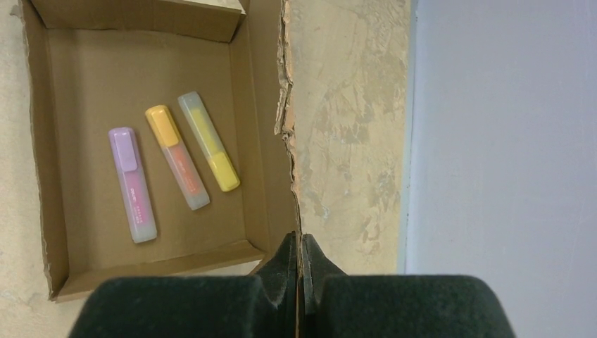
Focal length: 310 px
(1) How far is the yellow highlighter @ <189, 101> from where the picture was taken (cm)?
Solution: 33.8 centimetres.
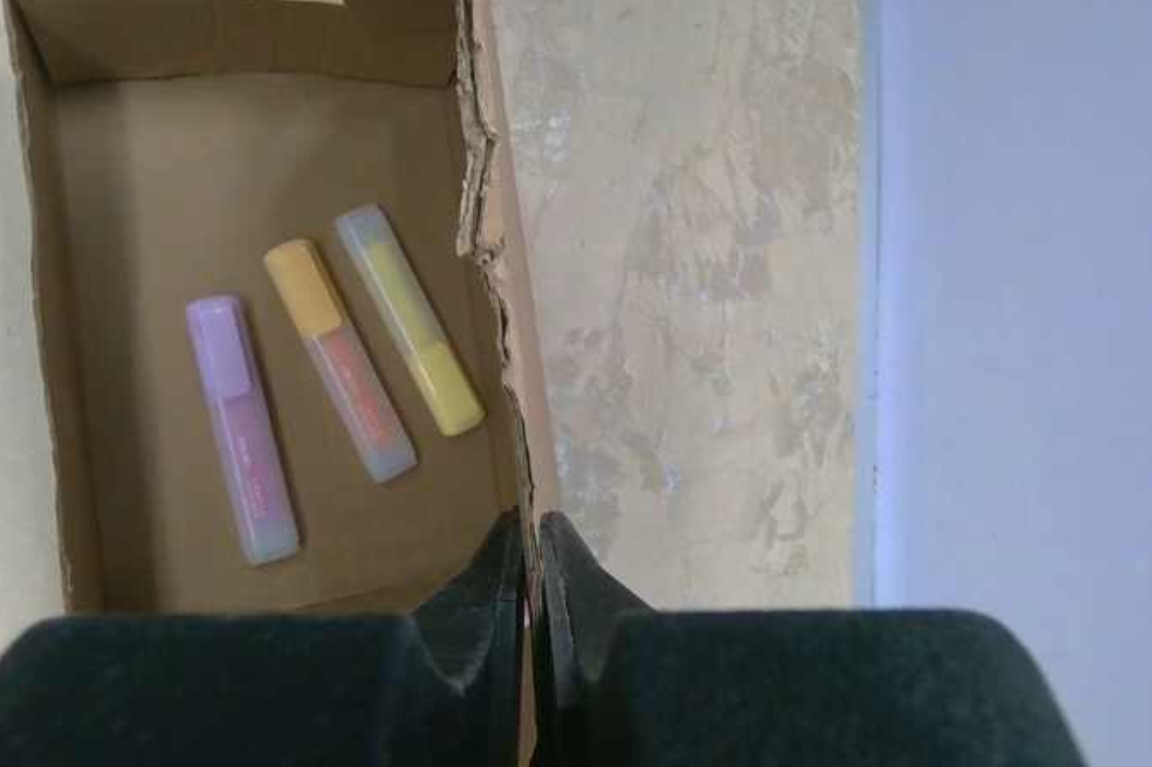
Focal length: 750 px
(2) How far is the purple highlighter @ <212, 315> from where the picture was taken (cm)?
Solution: 32.1 centimetres.
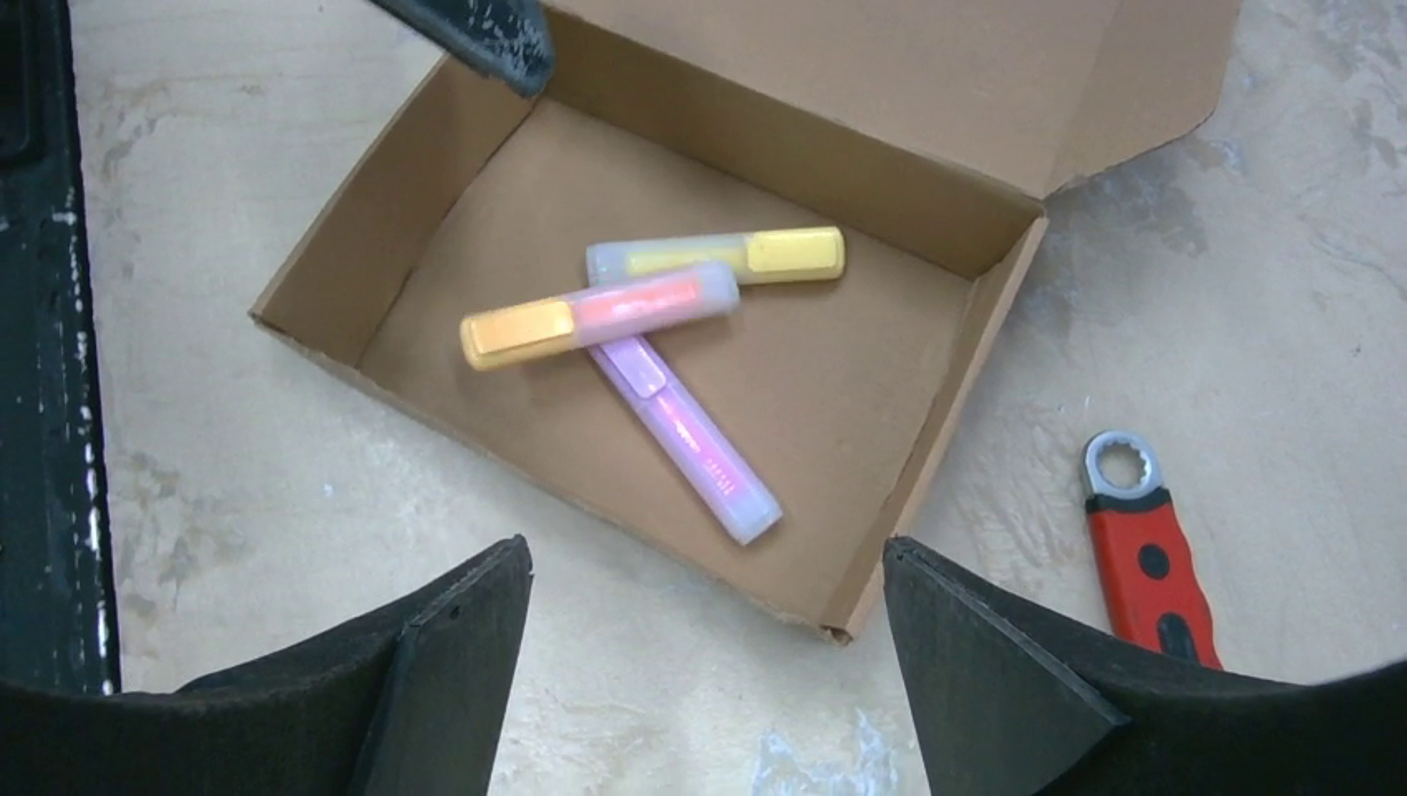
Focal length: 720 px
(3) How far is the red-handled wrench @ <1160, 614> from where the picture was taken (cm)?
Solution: 28.0 centimetres.
